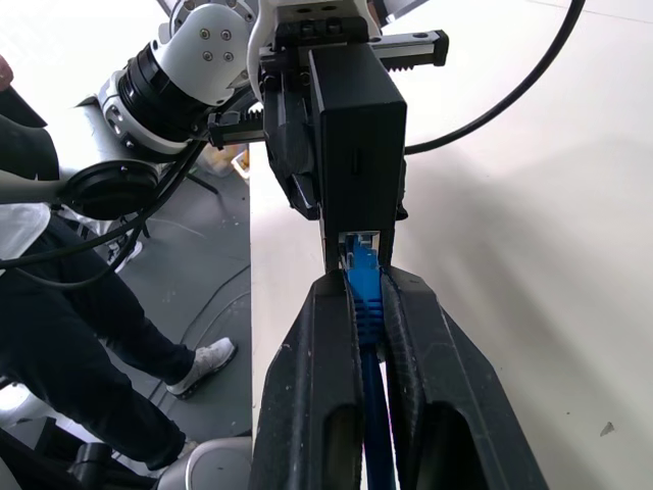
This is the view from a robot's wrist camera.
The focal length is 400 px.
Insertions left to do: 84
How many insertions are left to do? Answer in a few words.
84 insertions
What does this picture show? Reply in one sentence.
A black robot gripper holds a blue cable's plug at the port of a black box, which is held by another robot arm over a white table, with a person's legs visible at the left.
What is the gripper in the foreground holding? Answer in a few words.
A blue Ethernet cable
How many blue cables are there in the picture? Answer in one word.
One
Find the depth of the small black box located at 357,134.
8.8 centimetres.
